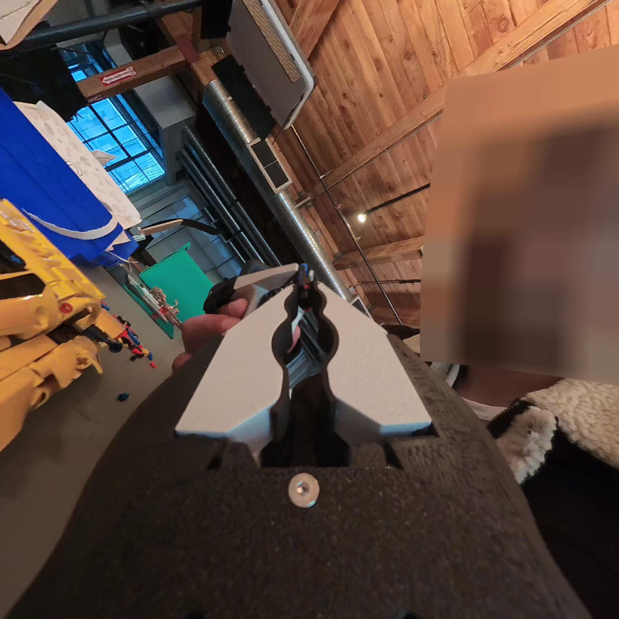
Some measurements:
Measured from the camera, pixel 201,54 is 366.0 cm away.
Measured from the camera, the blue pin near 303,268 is 15.9 cm away.
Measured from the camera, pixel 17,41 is 32.9 cm away.
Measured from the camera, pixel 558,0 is 135.0 cm away.
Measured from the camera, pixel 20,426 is 8.7 cm away.
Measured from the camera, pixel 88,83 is 320.4 cm away.
